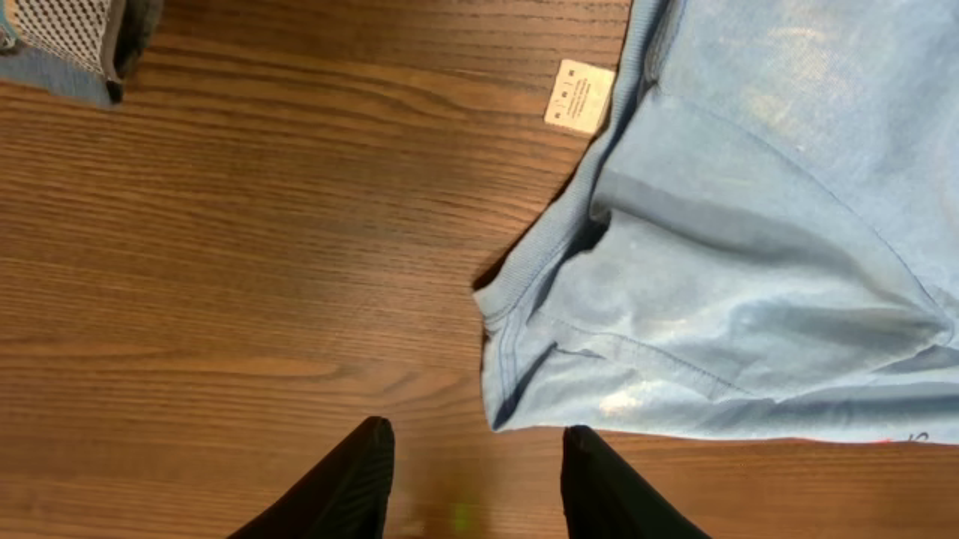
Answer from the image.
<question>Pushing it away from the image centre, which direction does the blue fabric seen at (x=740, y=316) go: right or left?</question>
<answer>right</answer>
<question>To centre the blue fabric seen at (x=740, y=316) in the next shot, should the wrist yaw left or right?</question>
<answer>right</answer>
